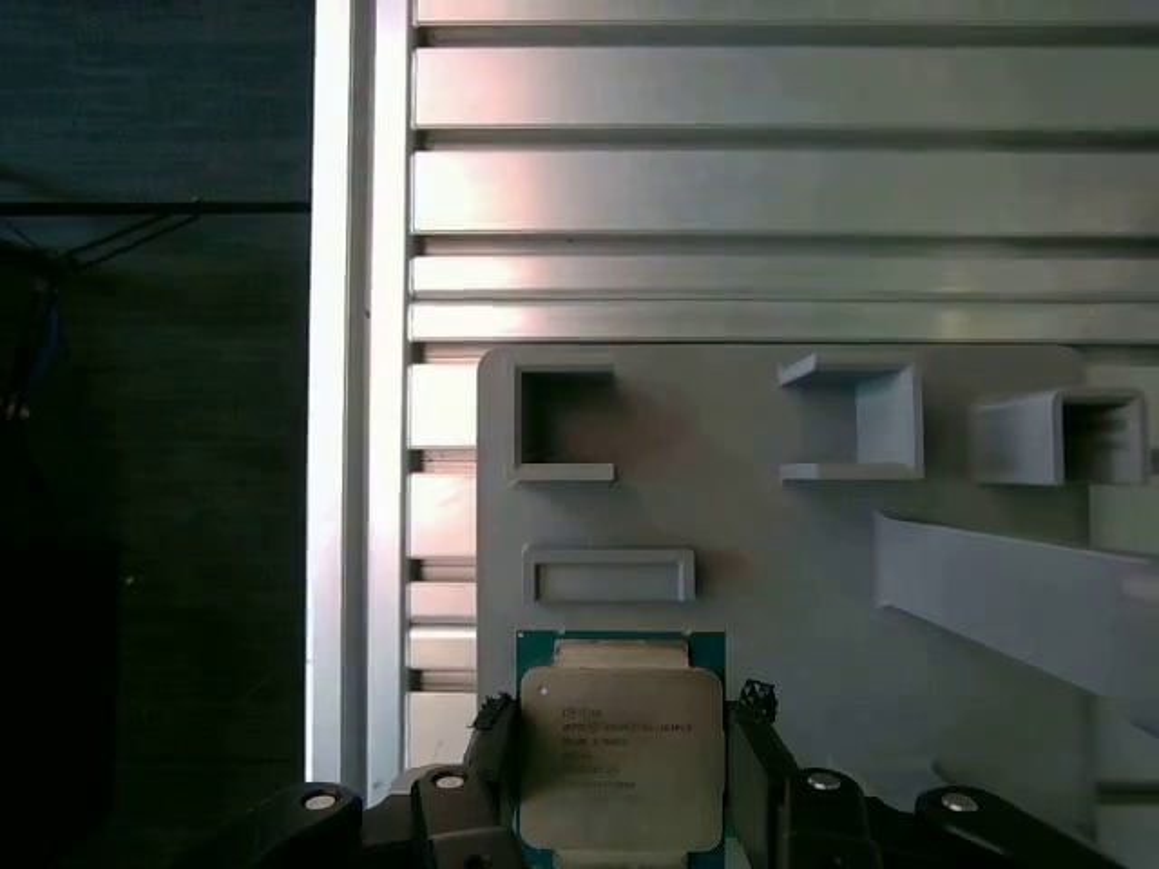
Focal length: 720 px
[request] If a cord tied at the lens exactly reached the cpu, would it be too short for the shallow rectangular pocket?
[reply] yes
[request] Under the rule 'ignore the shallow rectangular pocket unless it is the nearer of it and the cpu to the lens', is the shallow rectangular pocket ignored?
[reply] yes
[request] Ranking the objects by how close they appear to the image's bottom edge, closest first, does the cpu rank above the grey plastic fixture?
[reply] yes
